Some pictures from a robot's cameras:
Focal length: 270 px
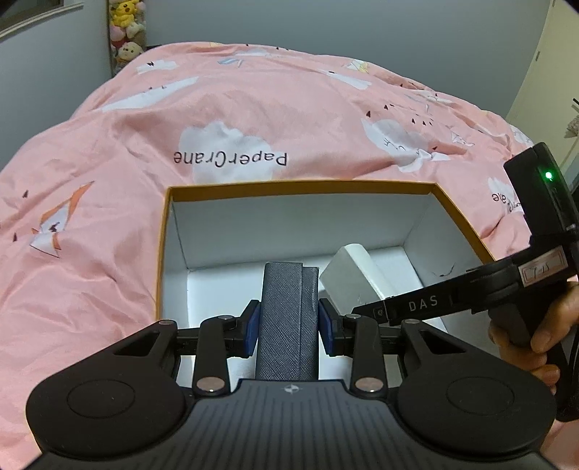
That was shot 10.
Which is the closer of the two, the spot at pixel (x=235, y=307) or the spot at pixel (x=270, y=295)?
The spot at pixel (x=270, y=295)
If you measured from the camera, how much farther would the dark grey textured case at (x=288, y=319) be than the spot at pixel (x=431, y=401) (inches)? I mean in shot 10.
3.2 in
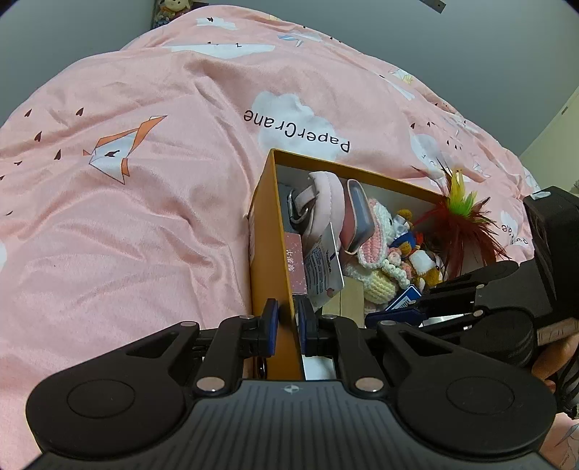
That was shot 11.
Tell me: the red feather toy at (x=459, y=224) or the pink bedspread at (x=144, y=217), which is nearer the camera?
The pink bedspread
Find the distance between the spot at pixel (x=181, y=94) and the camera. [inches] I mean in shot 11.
11.3 in
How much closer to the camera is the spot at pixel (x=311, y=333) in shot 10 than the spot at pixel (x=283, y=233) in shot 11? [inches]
2.1 in
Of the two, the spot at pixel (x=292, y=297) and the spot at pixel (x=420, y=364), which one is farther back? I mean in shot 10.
The spot at pixel (x=292, y=297)
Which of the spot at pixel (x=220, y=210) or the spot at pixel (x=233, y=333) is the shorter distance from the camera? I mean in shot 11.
The spot at pixel (x=233, y=333)
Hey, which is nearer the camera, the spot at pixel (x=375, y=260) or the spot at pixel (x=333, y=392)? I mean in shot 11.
The spot at pixel (x=333, y=392)
